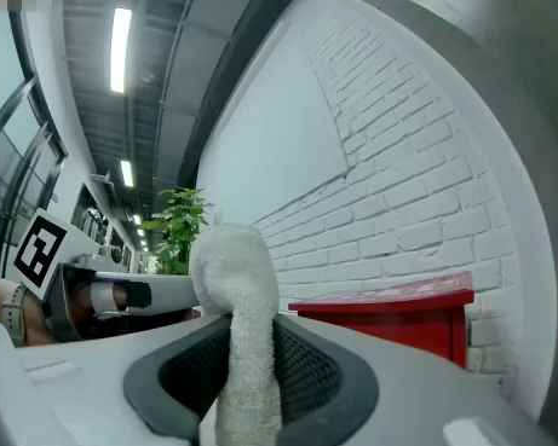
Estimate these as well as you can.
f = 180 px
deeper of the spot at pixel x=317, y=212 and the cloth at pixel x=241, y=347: the spot at pixel x=317, y=212
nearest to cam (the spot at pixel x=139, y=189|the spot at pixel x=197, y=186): the spot at pixel x=197, y=186
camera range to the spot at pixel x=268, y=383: 80 mm
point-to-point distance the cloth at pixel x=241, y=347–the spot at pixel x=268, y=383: 26 mm
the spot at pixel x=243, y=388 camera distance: 76 mm
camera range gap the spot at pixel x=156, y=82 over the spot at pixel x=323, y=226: 1088 mm
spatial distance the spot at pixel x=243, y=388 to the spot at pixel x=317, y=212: 691 mm
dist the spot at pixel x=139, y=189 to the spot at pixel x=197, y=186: 2296 mm
